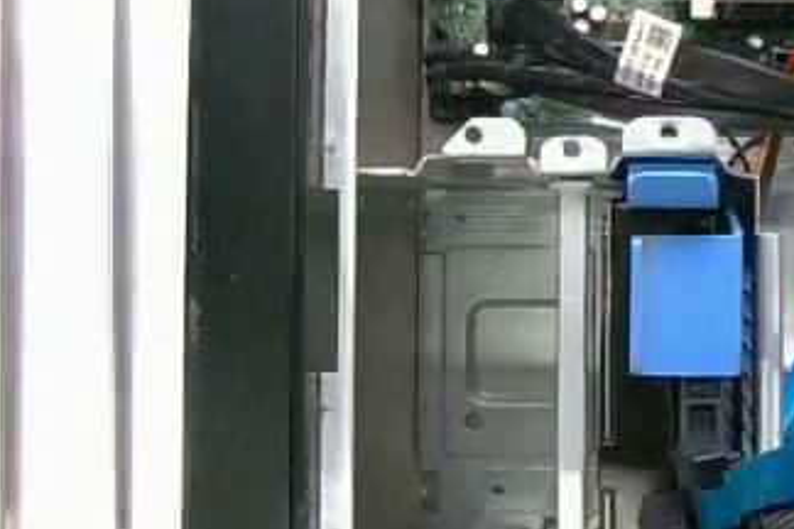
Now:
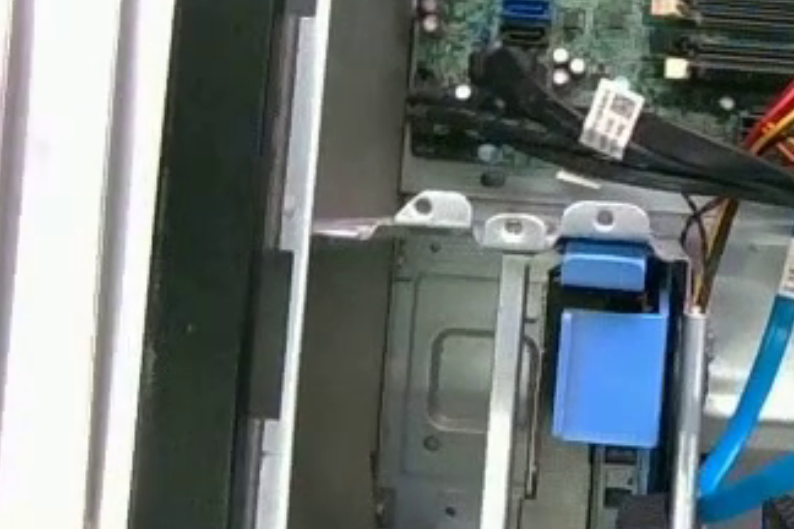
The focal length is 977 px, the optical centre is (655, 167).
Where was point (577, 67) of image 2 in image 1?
[597, 15]
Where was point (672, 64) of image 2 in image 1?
[698, 4]
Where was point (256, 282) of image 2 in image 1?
[301, 225]
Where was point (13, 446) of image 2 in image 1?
[35, 458]
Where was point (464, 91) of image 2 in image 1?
[482, 48]
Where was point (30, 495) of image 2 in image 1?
[57, 508]
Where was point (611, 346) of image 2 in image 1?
[685, 271]
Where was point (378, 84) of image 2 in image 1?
[396, 41]
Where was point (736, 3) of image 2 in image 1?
out of view
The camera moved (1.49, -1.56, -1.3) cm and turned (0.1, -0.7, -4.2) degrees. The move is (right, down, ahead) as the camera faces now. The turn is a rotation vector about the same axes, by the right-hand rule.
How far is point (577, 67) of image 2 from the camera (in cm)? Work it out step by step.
Same point in image 1: (597, 15)
Lens distortion: small
Corrected for the turn = (597, 15) rotated by (-0.1, 0.7, 4.2) degrees = (620, 13)
Shift in y = 13 - 67 = -54 px
Pixels from centre = 13 - 167 = -154 px
Depth = (focal length × move down - pixels from centre × move ahead) / shift = (977 × (-1.56) - (-154) × (-1.3)) / (-54) = (-1524.12 - 200.2) / (-54) = -1724.32 / (-54) = 31.9 cm
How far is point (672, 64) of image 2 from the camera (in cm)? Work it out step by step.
Same point in image 1: (698, 4)
Lens distortion: small
Corrected for the turn = (698, 4) rotated by (-0.1, 0.7, 4.2) degrees = (722, 10)
Shift in y = 10 - 64 = -54 px
Pixels from centre = 10 - 167 = -157 px
Depth = (focal length × move down - pixels from centre × move ahead) / shift = (977 × (-1.56) - (-157) × (-1.3)) / (-54) = (-1524.12 - 204.1) / (-54) = -1728.22 / (-54) = 32.0 cm
